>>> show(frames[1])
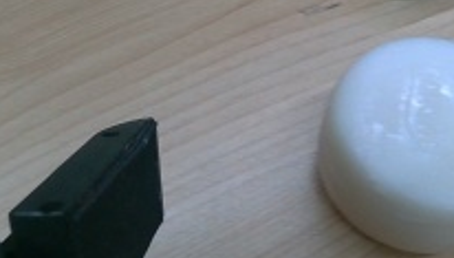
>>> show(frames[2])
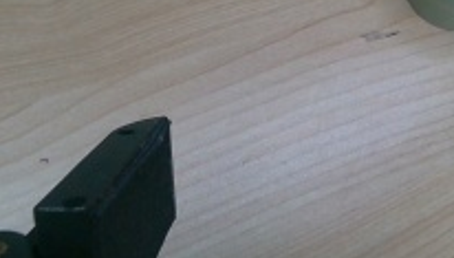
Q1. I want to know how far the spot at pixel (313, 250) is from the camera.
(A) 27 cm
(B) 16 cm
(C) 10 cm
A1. B

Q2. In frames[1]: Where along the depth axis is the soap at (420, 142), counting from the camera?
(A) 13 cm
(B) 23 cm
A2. A

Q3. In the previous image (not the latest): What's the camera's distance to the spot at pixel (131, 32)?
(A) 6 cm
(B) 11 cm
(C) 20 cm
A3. C

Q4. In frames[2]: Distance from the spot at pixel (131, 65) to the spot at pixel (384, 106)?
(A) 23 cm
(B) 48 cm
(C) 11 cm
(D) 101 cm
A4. C

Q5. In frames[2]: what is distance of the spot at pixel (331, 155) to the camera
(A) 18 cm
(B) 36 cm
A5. A

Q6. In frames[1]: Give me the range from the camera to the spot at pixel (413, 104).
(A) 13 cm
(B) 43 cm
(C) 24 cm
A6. A

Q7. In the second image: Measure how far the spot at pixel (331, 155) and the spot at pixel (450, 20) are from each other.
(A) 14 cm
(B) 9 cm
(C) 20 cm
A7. B

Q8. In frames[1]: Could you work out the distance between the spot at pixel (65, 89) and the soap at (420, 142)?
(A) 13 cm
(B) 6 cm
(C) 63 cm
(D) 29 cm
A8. A

